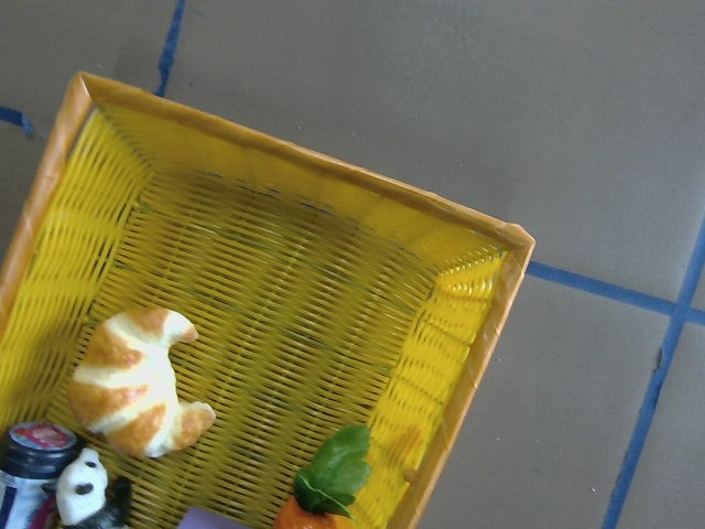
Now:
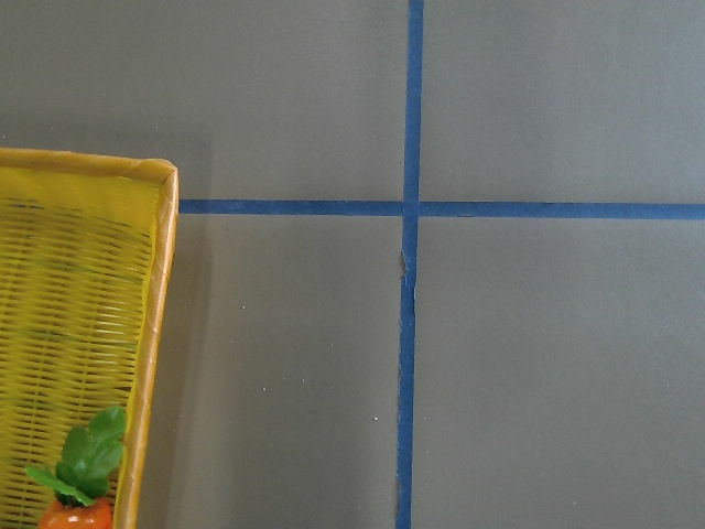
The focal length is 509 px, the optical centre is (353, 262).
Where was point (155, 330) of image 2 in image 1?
[476, 385]
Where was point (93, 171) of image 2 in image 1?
[446, 217]
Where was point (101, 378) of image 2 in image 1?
[346, 391]
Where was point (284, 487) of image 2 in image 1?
out of view
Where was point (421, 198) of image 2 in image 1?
[693, 305]
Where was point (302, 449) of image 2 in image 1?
[518, 501]
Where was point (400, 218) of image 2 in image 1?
[668, 318]
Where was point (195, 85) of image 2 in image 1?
[509, 131]
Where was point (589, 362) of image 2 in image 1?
out of view
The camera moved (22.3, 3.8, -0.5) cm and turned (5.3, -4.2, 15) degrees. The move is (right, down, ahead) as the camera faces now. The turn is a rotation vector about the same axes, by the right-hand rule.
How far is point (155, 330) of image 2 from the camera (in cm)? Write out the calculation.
Match in image 1: (476, 385)
Lens distortion: small
With the camera's turn undone = (476, 385) rotated by (-5.3, 4.2, -15) degrees = (555, 396)
Disparity in x = 555 - 155 = 400 px
Pixels from centre = 555 - 353 = 202 px
Depth = (focal length · move right - pixels from centre · move ahead) / disparity = (509 · 22.3 - 202 · (-0.5)) / 400 = (11350.7 - (-101)) / 400 = 11451.7 / 400 = 28.6 cm
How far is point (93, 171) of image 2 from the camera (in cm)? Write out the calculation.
Match in image 1: (446, 217)
Lens distortion: small
With the camera's turn undone = (446, 217) rotated by (-5.3, 4.2, -15) degrees = (475, 236)
Disparity in x = 475 - 93 = 382 px
Pixels from centre = 475 - 353 = 122 px
Depth = (focal length · move right - pixels from centre · move ahead) / disparity = (509 · 22.3 - 122 · (-0.5)) / 382 = (11350.7 - (-61)) / 382 = 11411.7 / 382 = 29.9 cm
